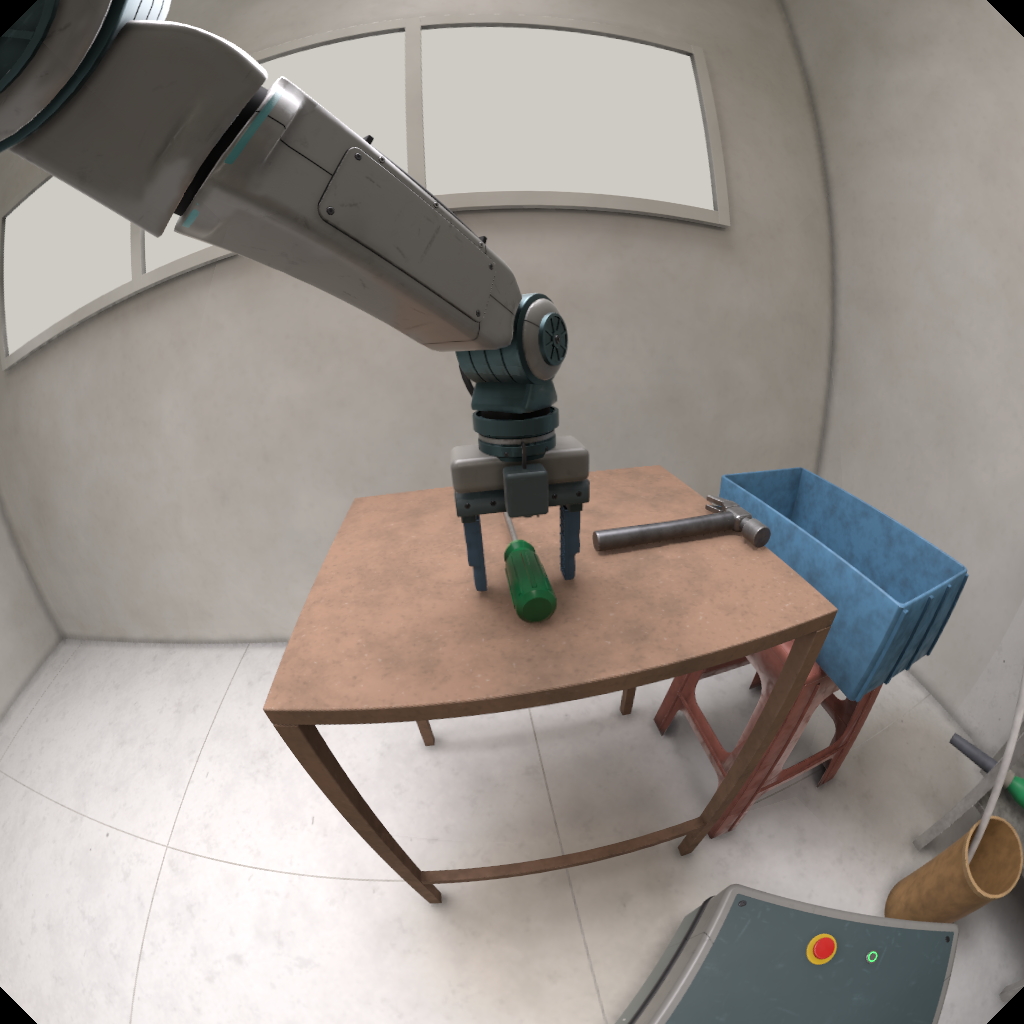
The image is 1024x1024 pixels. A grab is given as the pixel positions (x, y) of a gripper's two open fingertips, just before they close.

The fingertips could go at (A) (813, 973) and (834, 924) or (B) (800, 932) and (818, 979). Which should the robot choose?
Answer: A

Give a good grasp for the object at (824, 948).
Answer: [[806, 943], [839, 953]]

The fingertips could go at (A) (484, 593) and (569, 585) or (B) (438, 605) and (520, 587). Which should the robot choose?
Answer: A

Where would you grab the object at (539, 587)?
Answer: [[498, 597], [556, 587]]

